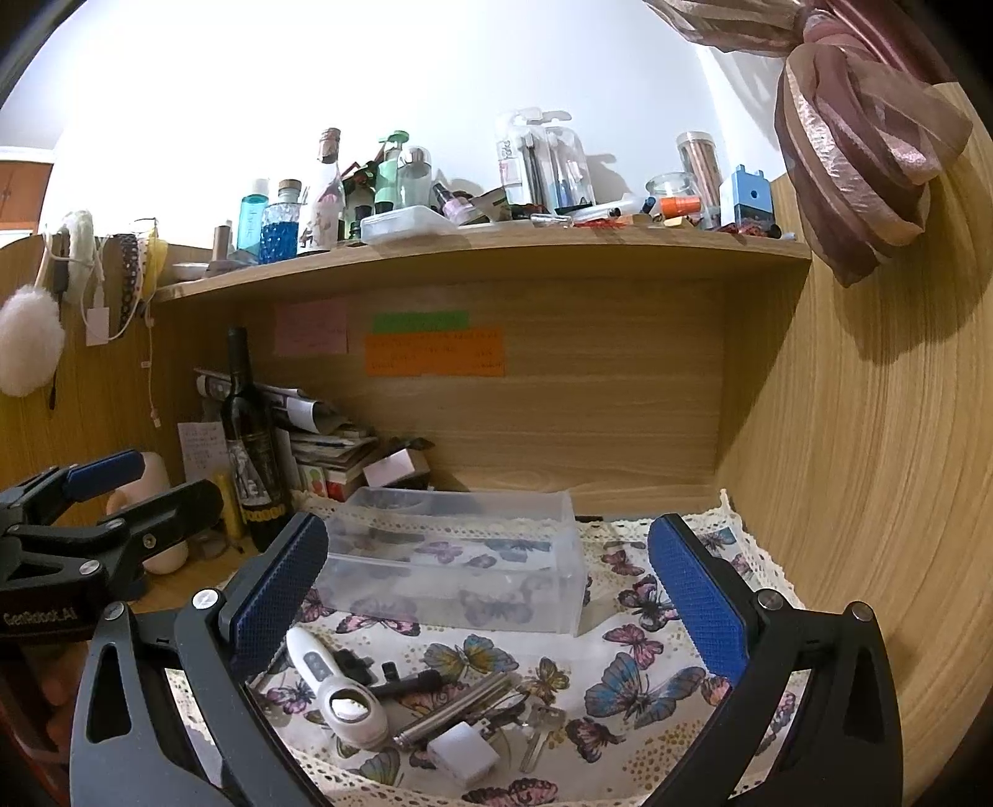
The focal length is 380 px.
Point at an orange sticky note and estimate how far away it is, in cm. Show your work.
Pixel: (473, 351)
Endpoints: (435, 331), (435, 374)
Span in the image = 374 - 331 = 43 px
Physical span ~ 6.1 cm
Depth = focal length * physical span / span in the image = 380 * 6.1 / 43 = 53.9 cm
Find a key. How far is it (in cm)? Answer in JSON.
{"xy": [543, 718], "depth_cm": 21.0}
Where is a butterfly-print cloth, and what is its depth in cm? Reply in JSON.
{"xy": [632, 685], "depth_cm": 23.0}
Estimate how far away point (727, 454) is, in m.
0.455
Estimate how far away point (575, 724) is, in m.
0.201
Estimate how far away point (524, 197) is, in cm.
43.3
